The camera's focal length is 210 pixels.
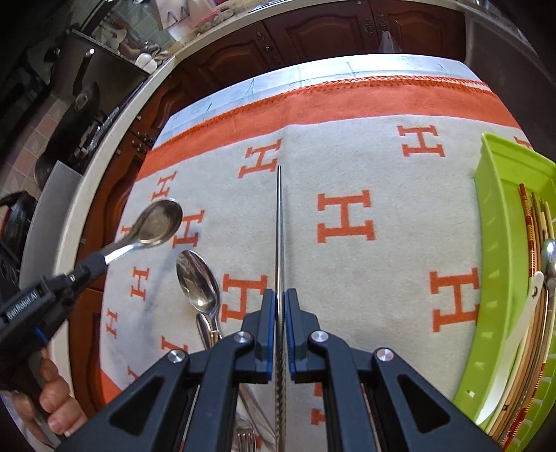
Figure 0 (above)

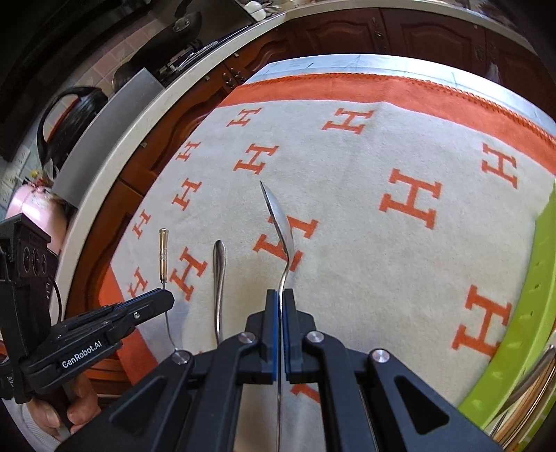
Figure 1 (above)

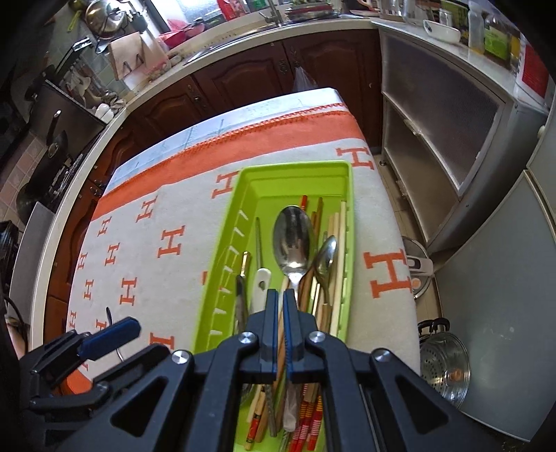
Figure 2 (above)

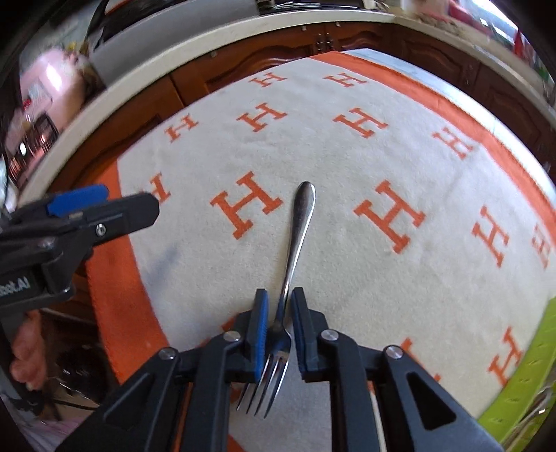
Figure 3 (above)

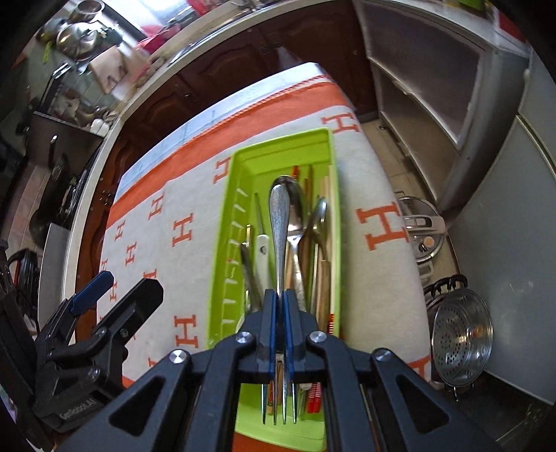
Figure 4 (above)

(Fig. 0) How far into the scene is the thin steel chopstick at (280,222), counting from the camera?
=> Around 15.8 cm.
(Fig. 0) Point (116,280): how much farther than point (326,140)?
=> Around 7.3 cm.
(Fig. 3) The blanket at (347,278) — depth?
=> Around 12.8 cm.
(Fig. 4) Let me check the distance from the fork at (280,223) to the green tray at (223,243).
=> Around 8.2 cm.
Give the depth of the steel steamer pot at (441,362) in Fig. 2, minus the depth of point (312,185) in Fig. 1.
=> 23.3 cm.
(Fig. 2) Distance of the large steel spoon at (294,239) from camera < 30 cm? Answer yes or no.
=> Yes.
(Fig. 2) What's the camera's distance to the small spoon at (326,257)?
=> Around 18.1 cm.
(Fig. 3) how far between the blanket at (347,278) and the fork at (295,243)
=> Around 4.1 cm.
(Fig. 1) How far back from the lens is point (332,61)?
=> Around 28.7 cm.
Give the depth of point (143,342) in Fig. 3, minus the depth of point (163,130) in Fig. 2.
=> -67.3 cm.
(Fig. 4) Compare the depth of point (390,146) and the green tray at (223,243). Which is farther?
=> Point (390,146).
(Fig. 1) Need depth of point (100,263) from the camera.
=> Around 36.1 cm.
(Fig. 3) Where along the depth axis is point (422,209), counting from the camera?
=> Around 13.8 cm.
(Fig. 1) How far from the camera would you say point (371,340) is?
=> Around 11.7 cm.
